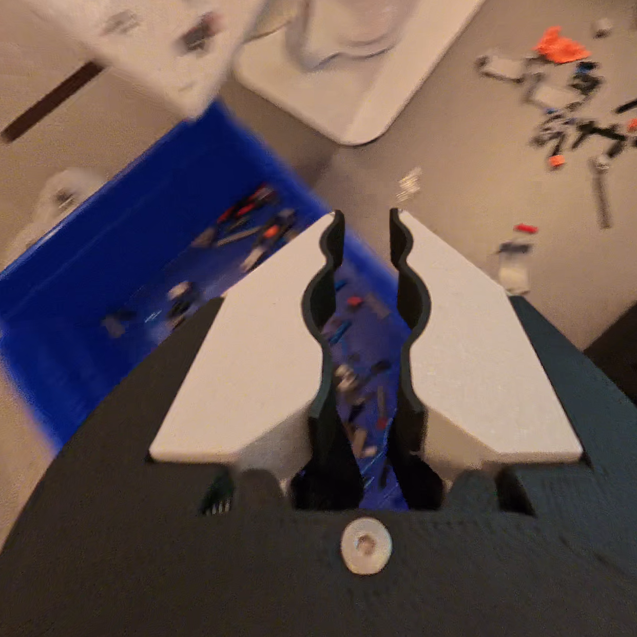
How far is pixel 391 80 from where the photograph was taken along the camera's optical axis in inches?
13.54

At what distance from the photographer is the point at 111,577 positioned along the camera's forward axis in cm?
5.5

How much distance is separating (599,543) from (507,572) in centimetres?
1.5

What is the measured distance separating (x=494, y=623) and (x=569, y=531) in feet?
0.06

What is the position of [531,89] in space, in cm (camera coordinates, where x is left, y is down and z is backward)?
(-18.4, -20.0, -31.3)

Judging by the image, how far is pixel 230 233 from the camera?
0.37 metres

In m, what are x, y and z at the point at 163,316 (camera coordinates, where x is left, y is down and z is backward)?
(0.129, -0.007, -0.375)

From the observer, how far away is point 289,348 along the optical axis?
0.08 metres

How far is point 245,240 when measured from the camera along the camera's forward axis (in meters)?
0.36

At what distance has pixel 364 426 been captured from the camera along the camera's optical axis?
329 millimetres

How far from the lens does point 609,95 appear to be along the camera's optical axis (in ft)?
0.99

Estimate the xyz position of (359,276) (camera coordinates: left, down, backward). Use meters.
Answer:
(-0.035, -0.038, -0.336)

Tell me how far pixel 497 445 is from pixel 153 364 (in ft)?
0.20

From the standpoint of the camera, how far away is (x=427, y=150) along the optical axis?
335mm

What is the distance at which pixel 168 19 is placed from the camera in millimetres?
182
